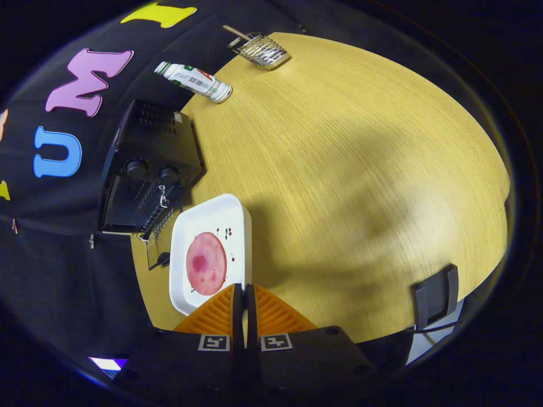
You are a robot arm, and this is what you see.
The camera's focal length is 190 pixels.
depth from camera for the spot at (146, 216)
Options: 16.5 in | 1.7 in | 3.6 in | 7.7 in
16.5 in
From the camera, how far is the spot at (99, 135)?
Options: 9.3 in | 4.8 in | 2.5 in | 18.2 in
18.2 in
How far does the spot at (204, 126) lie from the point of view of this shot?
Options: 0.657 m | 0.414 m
0.414 m
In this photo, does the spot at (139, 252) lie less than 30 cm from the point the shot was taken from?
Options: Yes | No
No
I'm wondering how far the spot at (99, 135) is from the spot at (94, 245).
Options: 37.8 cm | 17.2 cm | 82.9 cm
82.9 cm
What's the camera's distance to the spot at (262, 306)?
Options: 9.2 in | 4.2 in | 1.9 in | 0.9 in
4.2 in
